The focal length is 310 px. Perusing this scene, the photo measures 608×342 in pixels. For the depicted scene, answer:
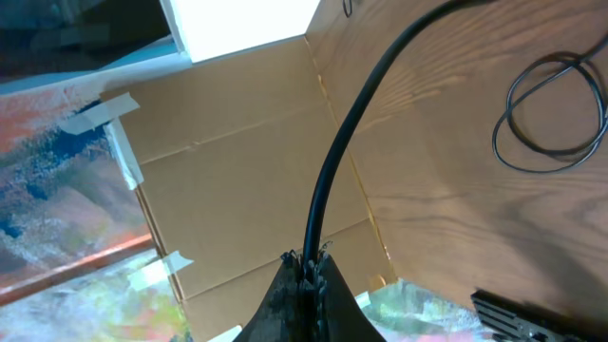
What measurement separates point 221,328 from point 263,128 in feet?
1.853

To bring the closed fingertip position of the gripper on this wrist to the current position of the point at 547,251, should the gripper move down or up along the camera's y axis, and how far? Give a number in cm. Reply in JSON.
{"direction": "down", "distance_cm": 8.0}

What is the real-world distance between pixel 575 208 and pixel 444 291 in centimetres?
42.1

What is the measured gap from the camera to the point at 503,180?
453mm

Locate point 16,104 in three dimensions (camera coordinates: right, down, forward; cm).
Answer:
(-72.4, -16.4, 77.7)

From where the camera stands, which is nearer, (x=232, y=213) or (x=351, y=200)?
(x=232, y=213)

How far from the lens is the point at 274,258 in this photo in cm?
87.9

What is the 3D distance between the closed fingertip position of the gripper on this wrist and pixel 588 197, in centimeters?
42.2

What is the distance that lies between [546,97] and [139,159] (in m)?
0.862

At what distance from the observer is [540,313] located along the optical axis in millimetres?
479

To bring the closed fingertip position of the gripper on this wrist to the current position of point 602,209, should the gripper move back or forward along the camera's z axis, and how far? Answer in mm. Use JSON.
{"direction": "forward", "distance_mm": 250}

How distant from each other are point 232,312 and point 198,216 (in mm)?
280

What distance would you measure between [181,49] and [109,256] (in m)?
0.582

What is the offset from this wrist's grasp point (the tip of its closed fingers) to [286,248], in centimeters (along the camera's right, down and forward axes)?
(-4.2, 19.3, 79.4)

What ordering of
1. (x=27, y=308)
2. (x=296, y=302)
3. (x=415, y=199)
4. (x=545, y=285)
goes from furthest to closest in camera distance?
(x=27, y=308)
(x=415, y=199)
(x=545, y=285)
(x=296, y=302)

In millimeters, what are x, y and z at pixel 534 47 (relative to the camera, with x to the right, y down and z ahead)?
(268, -141, 351)

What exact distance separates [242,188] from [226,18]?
1.441 feet

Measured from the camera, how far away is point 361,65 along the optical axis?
2.322 ft

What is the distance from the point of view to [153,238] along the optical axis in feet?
2.679

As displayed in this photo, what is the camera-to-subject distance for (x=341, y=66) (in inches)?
31.42

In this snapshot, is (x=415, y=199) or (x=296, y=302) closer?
(x=296, y=302)

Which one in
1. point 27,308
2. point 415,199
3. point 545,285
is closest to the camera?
point 545,285

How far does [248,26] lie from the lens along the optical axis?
2.614 feet

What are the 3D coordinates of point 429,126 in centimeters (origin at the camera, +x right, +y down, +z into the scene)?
(23.6, -7.8, 56.3)

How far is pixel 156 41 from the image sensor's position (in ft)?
2.825

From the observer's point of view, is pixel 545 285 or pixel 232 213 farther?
pixel 232 213

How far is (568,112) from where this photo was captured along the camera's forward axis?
0.341 m
